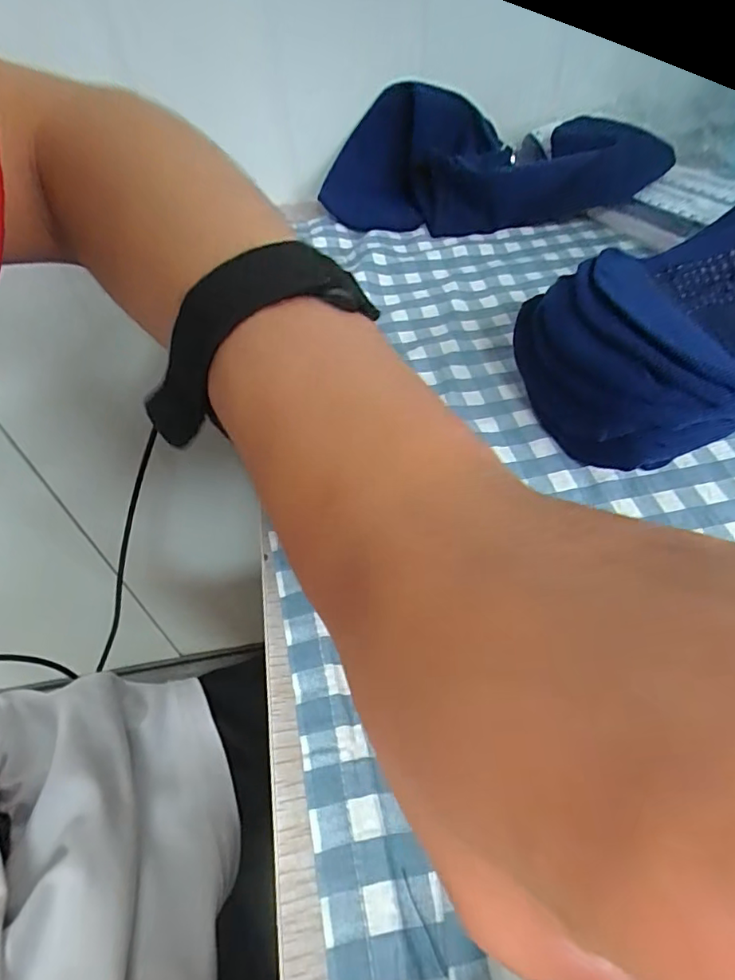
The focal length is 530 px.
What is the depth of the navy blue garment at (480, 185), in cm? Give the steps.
Edge pixels: (341, 149), (663, 175)
Physical span: about 22.8 cm
Span in the image = sqrt((663 - 341)^2 + (175 - 149)^2) = 323 px
Distance from the camera = focal length * physical span / span in the image = 530 * 22.8 / 323 = 37.4 cm
